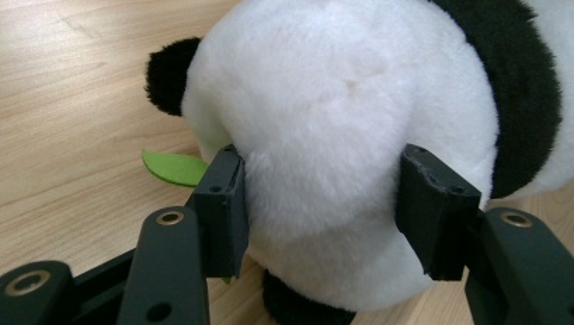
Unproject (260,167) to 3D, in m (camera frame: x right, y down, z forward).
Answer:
(-0.007, 0.001, 0.082)

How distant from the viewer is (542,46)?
11.2cm

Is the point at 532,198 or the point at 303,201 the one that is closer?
the point at 303,201

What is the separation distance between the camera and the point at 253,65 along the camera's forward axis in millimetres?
81

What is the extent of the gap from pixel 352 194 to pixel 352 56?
0.038 meters

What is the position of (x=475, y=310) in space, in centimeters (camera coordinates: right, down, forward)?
(3.8, 3.0, 6.1)

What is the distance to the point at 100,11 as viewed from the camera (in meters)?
0.218

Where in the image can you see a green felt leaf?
(174, 167)

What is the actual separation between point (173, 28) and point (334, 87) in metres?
0.199

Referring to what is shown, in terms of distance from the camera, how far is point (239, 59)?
0.083 m

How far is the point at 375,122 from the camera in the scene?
8.0 cm

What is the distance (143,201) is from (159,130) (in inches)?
1.78

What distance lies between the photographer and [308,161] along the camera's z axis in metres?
0.077

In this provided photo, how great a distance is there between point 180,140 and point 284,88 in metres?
0.115

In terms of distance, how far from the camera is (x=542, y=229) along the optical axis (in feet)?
0.199

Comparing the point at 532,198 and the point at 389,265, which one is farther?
the point at 532,198

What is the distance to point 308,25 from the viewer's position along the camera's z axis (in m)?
0.084

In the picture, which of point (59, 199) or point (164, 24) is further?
point (164, 24)
